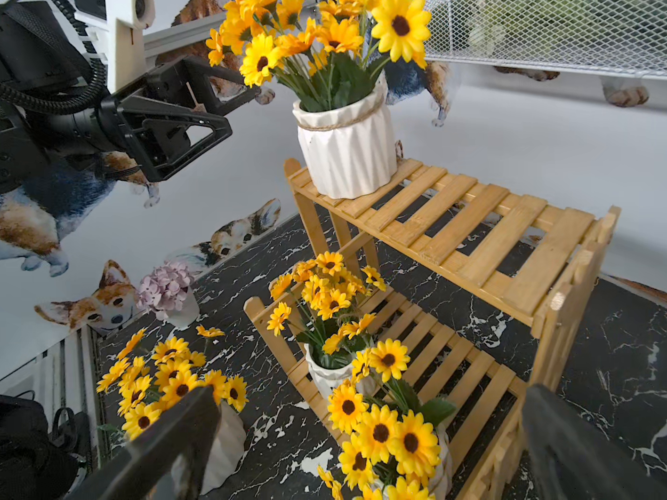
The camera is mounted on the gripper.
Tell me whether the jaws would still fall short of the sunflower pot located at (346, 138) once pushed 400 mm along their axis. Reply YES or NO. NO
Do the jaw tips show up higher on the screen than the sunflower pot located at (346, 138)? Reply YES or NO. NO.
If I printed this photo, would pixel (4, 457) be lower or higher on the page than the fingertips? In the photo, pixel (4, 457) appears lower than the fingertips.
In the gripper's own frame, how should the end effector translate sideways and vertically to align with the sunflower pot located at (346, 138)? Move the gripper 0.022 m left and 0.027 m up.
